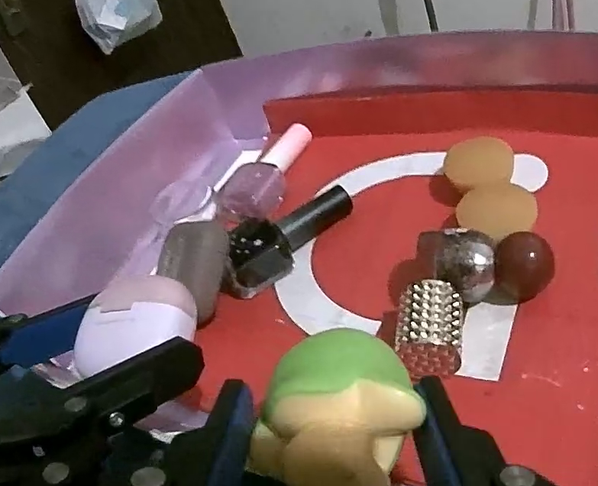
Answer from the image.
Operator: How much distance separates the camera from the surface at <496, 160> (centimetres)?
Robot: 22 cm
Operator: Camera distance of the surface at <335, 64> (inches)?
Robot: 11 in
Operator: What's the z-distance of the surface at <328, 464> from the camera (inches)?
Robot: 4 in
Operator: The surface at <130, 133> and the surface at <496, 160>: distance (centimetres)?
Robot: 22 cm
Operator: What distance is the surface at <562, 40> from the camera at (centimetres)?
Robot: 20 cm
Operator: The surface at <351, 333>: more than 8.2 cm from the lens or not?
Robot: Yes
